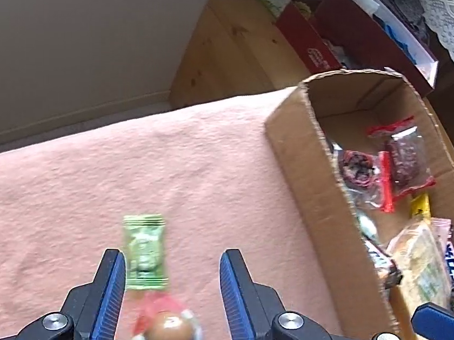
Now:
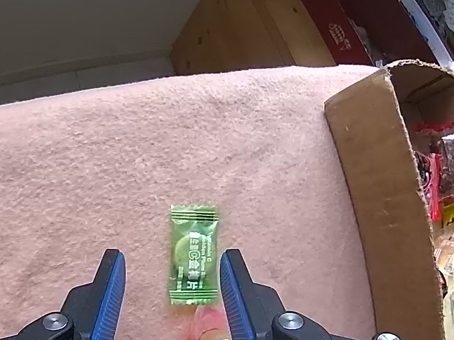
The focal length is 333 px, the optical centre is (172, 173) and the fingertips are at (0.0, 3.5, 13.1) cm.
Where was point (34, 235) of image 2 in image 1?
[26, 240]
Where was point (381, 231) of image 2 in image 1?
[321, 225]
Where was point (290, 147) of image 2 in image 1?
[229, 164]
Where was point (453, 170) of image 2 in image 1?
[408, 164]
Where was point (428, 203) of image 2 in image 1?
[376, 196]
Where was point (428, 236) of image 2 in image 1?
[355, 223]
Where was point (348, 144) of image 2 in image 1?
[284, 155]
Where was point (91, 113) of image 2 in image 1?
[63, 153]
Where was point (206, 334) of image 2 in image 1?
[160, 315]
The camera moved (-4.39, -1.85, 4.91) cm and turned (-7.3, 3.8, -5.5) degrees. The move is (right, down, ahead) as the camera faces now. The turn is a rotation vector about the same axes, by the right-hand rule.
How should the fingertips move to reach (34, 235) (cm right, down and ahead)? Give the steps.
Match in image 1: (26, 240)
Lens distortion: significant, but it mostly cancels in the depth
With the camera's turn undone = (26, 240) rotated by (7.3, -3.8, 5.5) degrees = (-3, 183)
Shift in y = 183 - 235 = -52 px
Pixels from centre = 183 - 173 = 10 px
Depth = (focal length × move down - pixels from centre × move ahead) / shift = (333 × (-1.85) - 10 × 4.91) / (-52) = (-616.05 - 49.1) / (-52) = -665.15 / (-52) = 12.8 cm
Right of the camera ≈ -5.7 cm
Down from the camera ≈ 2.6 cm
From the fingertips = (right, down, depth) - fingertips = (-5.7, 2.6, 12.8) - (0.0, 3.5, 13.1) = (-5.7, -0.9, -0.3) cm
Between the fingers? no
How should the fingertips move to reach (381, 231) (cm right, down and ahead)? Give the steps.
Match in image 1: (321, 225)
Lens distortion: too large to triangulate
Depth by eye ≈ 17.9 cm
Right of the camera ≈ 13.2 cm
Down from the camera ≈ 3.7 cm
From the fingertips = (right, down, depth) - fingertips = (13.2, 3.7, 17.9) - (0.0, 3.5, 13.1) = (13.2, 0.2, 4.8) cm
Between the fingers? no
